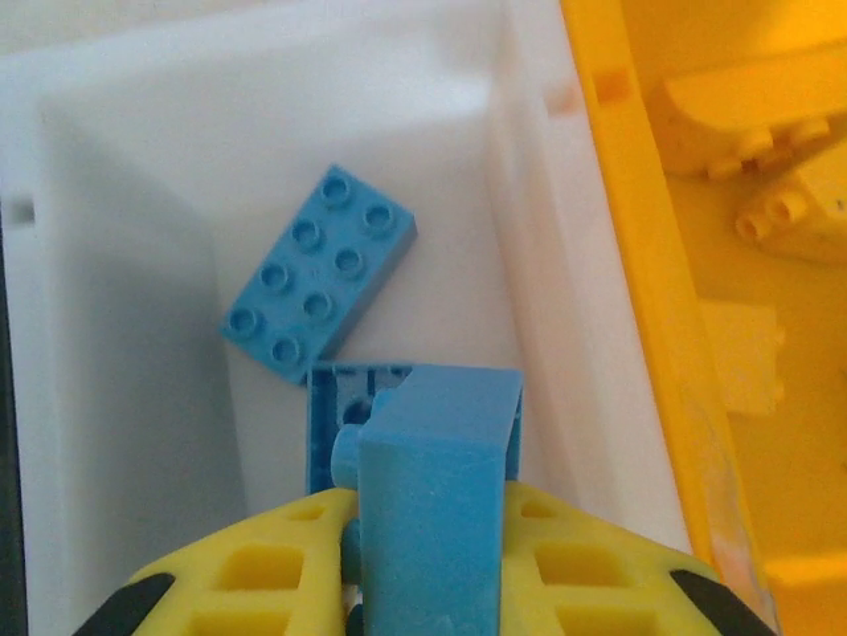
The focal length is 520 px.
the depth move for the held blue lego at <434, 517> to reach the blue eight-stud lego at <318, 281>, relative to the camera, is farther
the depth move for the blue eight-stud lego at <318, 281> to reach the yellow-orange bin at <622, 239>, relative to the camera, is closer
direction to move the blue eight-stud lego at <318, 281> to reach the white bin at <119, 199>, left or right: left
